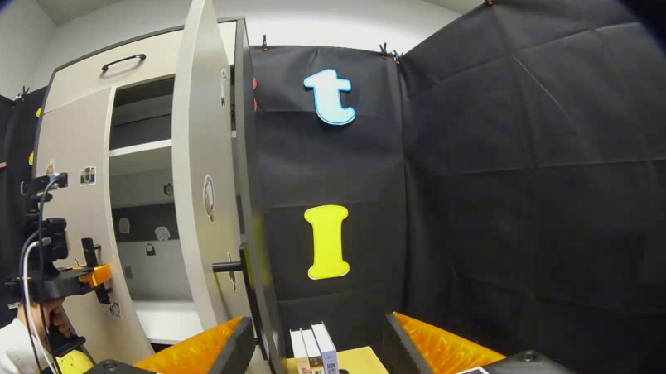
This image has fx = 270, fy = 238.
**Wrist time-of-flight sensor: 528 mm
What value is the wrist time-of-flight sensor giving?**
It reads 528 mm.

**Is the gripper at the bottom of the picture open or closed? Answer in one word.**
Open

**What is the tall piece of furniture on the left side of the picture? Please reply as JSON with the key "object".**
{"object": "cabinet"}

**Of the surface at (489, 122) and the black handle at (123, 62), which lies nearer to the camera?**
The black handle at (123, 62).

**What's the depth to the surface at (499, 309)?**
297 mm.

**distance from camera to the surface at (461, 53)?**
368 mm.

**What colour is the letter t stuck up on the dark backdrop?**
The letter t is blue.

